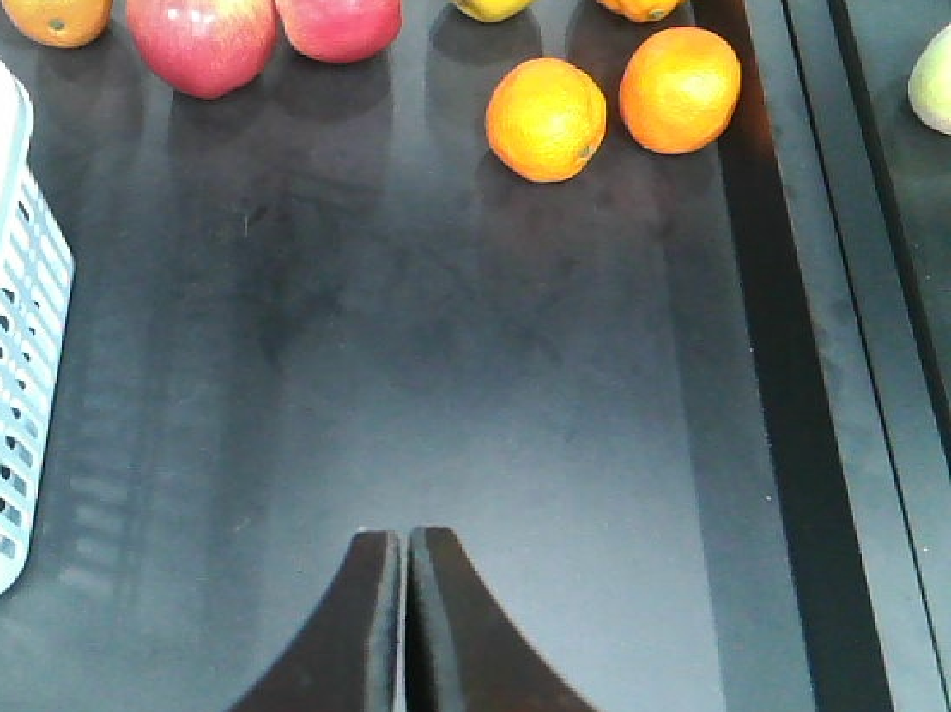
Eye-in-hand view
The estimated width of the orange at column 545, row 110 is 7 centimetres.
